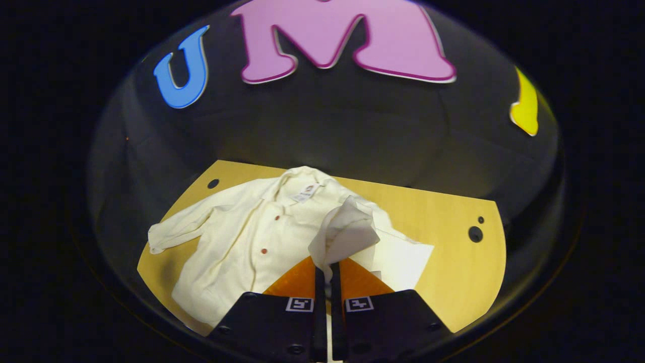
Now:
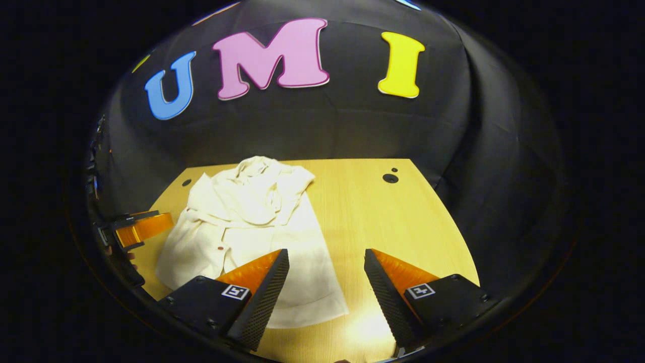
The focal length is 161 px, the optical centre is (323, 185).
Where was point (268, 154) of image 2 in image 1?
[322, 166]
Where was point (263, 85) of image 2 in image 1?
[325, 62]
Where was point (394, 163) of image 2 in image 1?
[482, 209]
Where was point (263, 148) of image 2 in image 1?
[316, 159]
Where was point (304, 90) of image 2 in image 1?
[407, 84]
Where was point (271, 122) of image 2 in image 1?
[337, 127]
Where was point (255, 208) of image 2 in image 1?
hidden
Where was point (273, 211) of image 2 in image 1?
hidden
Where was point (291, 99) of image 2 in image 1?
[379, 94]
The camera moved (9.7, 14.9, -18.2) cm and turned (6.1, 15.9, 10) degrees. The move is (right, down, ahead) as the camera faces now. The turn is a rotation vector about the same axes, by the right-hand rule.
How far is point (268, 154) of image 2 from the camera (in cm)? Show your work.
Match in image 1: (322, 166)
Lens distortion: too large to triangulate
Depth by eye ≈ 61.2 cm
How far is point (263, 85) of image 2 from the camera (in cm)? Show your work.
Match in image 1: (325, 62)
Lens distortion: too large to triangulate
Depth by eye ≈ 37.2 cm
